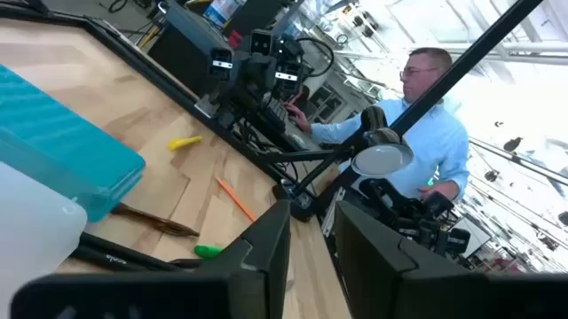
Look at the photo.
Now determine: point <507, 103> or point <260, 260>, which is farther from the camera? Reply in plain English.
In this photo, of point <507, 103> and point <260, 260>, the more distant one is point <507, 103>.

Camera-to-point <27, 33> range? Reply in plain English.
The photo places point <27, 33> at a depth of 36.7 centimetres.

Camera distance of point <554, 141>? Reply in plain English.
The z-distance from the camera to point <554, 141> is 275.4 centimetres.

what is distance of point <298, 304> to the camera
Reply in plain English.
The range from the camera to point <298, 304> is 36.7 centimetres.

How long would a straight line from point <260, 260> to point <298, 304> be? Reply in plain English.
Going straight from point <260, 260> to point <298, 304> covers 34.4 centimetres.

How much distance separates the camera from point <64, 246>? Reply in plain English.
Measured from the camera, point <64, 246> is 21.3 centimetres away.

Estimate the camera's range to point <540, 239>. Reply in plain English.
In this image, the depth of point <540, 239> is roughly 246.8 centimetres.

